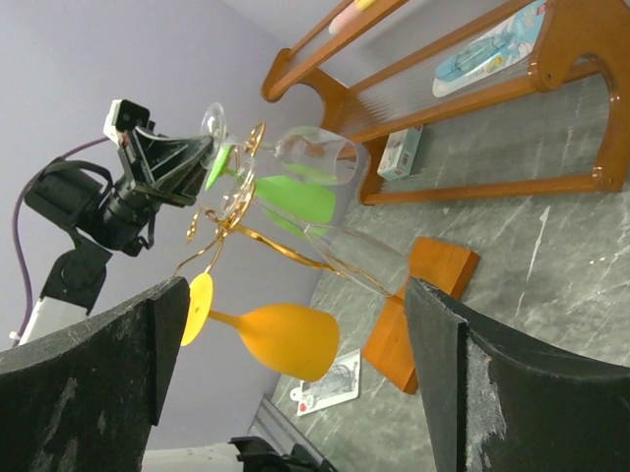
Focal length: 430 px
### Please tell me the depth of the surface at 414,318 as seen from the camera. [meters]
0.134 m

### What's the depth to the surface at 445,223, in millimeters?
673 mm

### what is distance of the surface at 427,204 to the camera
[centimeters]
73.5 cm

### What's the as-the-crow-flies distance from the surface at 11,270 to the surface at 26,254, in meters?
0.037 m

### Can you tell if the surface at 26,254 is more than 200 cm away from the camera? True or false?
false

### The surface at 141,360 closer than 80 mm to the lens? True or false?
false

